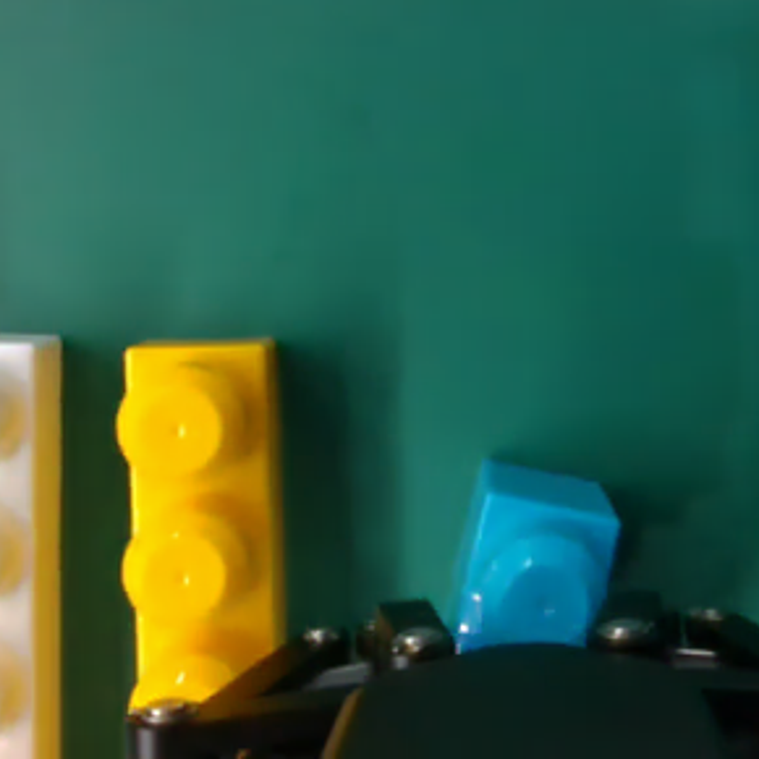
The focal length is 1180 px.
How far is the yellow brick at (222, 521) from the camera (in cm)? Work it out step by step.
Actual size ≈ 3.4 cm
Edges: (132, 525), (281, 520)
Apparent size = √((281 - 132)² + (525 - 520)²) = 149 px
Distance = focal length · actual size / apparent size = 1180 · 3.4 / 149 = 26.9 cm
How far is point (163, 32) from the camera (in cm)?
28.8
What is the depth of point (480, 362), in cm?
30.0
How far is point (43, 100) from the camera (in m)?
0.287
